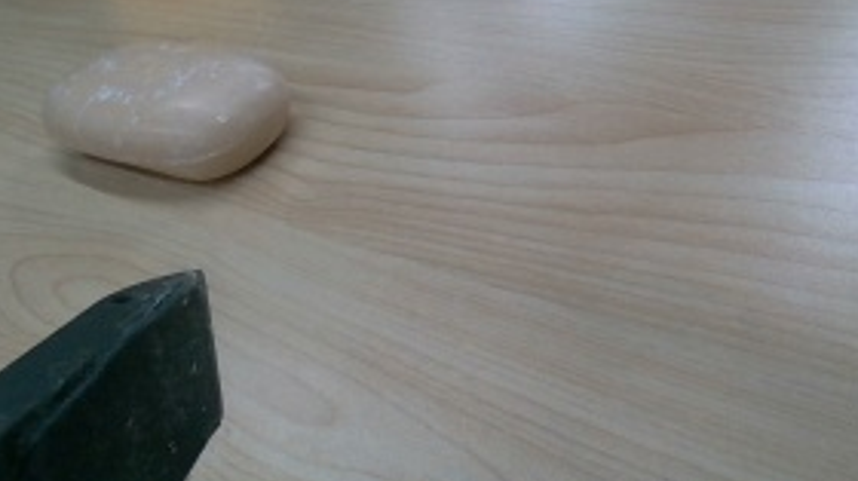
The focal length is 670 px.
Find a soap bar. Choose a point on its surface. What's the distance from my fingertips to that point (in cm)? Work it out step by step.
Where the fingertips would meet: at (541, 295), depth ≈ 11.2 cm
Soap bar: at (173, 108), depth ≈ 20.5 cm
Forward = object depth − fingertip depth = 20.5 − 11.2 = 9.3 cm
Right of the fingertips ≈ -10.6 cm
Down from the fingertips ≈ -5.2 cm
Total distance = √(forward² + right² + down²) = √(9.3² + (-10.6)² + (-5.2)²) = 15.0 cm
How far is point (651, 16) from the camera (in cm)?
25.8
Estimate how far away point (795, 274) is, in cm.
15.8
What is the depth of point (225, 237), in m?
0.197
